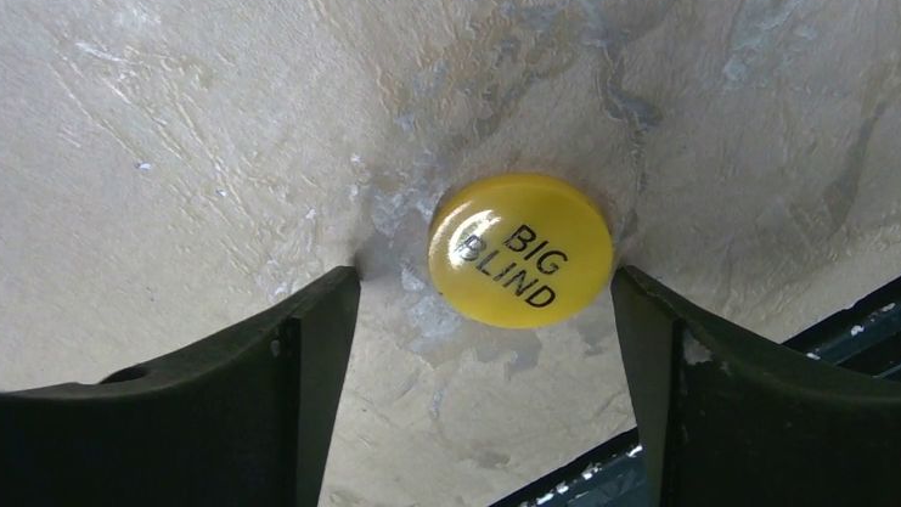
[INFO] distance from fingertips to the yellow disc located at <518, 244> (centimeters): 1.6
